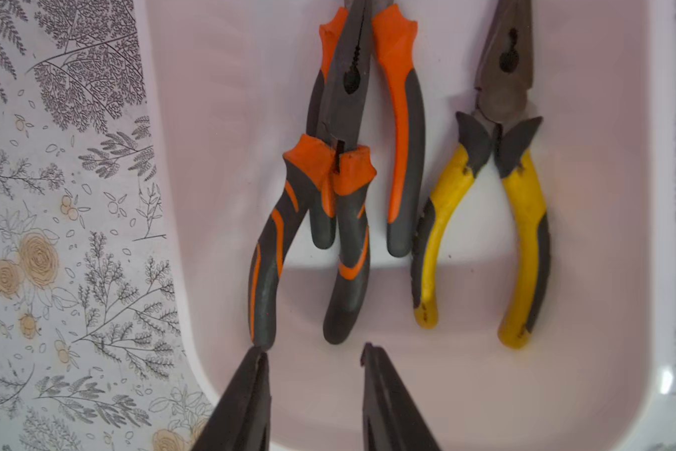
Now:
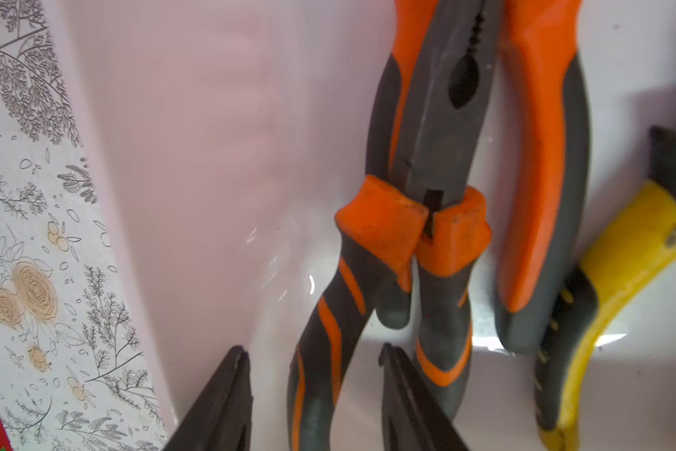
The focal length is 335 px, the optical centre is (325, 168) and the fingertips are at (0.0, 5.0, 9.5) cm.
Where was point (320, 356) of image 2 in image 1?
[270, 238]
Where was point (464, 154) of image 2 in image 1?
[355, 121]
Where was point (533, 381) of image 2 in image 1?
[410, 278]
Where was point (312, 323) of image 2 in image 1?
[267, 223]
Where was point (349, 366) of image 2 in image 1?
[287, 247]
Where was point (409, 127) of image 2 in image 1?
[325, 103]
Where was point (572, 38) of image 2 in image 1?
[409, 62]
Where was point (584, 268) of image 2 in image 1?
[430, 197]
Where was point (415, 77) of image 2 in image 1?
[328, 77]
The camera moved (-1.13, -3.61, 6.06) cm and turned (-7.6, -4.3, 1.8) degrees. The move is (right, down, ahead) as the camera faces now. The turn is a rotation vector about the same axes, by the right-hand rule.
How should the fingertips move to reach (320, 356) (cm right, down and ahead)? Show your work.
In image 1: (270, 238)
Lens distortion: small
Without the rotation = (270, 238) rotated by (7.6, 4.3, -1.8) degrees = (298, 193)
Shift in y = 193 − 356 = -163 px
Pixels from centre = 193 − 168 = 25 px
Depth = (focal length × move down − pixels from centre × move ahead) ÷ shift = (335 × (-3.61) − 25 × 6.06) ÷ (-163) = (-1209.35 − 151.5) ÷ (-163) = -1360.85 ÷ (-163) = 8.3 cm
Right of the camera ≈ -0.1 cm
Down from the camera ≈ 4.4 cm
From the fingertips = (right, down, depth) − fingertips = (-0.1, 4.4, 8.3) − (0.0, 5.0, 9.5) = (-0.1, -0.6, -1.2) cm
Would the fingertips close on that exact spot? maybe
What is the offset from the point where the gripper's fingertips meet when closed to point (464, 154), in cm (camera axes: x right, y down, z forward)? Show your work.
In image 1: (355, 121)
Lens distortion: small
Without the rotation = (355, 121) rotated by (7.6, 4.3, -1.8) degrees = (380, 72)
Shift in x = 380 − 464 = -84 px
Pixels from centre = 380 − 325 = 55 px
Depth = (focal length × move right − pixels from centre × move ahead) ÷ shift = (335 × (-1.13) − 55 × 6.06) ÷ (-84) = (-378.55 − 333.3) ÷ (-84) = -711.85 ÷ (-84) = 8.5 cm
Right of the camera = (x − centre x) × depth ÷ focal length = (464 − 325) × 8.5 ÷ 335 = 3.5 cm
Down from the camera = (y − centre y) × depth ÷ focal length = (154 − 168) × 8.5 ÷ 335 = -0.4 cm
From the fingertips = (right, down, depth) − fingertips = (3.5, -0.4, 8.5) − (0.0, 5.0, 9.5) = (3.5, -5.4, -1.0) cm
Would the fingertips close on that exact spot? no
